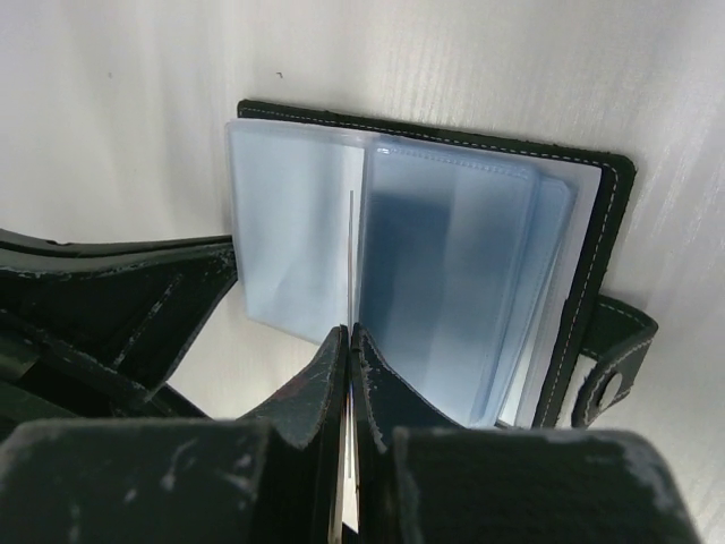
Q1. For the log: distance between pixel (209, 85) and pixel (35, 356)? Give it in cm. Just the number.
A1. 13.7

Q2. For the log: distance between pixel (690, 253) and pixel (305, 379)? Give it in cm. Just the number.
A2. 10.5

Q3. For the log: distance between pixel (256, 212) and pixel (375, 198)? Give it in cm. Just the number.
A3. 6.1

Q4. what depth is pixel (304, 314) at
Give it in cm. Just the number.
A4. 19.7

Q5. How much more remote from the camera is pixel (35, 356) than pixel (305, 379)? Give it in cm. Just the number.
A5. 5.6

